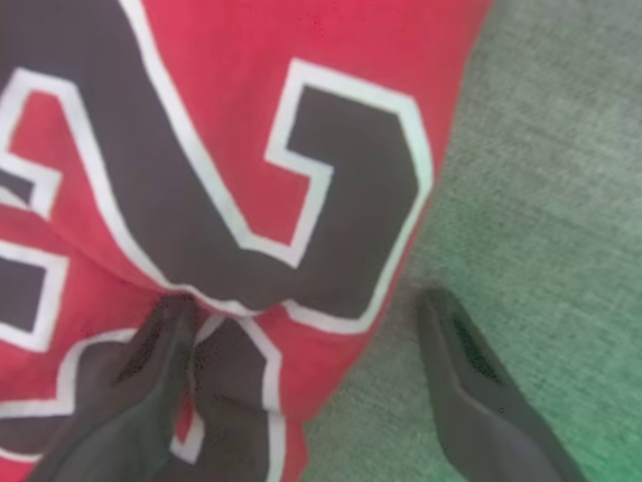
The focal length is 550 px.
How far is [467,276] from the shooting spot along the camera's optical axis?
0.094 m

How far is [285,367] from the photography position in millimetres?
93

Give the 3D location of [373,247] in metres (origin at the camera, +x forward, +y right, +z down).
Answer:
(0.088, 0.008, 0.001)

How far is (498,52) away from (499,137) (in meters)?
0.014

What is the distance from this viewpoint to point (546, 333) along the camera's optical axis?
0.093m

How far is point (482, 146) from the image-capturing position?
3.62 inches

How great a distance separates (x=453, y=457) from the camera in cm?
8.5

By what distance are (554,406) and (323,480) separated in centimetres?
4.3

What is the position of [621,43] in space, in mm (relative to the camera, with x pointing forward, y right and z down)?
(87, 47, -31)

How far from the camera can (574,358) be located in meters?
0.092

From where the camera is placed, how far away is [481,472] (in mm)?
77

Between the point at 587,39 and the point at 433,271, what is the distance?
4.5 centimetres

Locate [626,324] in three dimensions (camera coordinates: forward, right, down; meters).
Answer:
(0.090, 0.048, 0.013)

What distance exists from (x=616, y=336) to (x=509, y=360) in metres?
0.017

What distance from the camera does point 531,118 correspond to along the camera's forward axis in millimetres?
90

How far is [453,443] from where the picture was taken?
0.084m

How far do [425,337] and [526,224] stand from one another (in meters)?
0.025
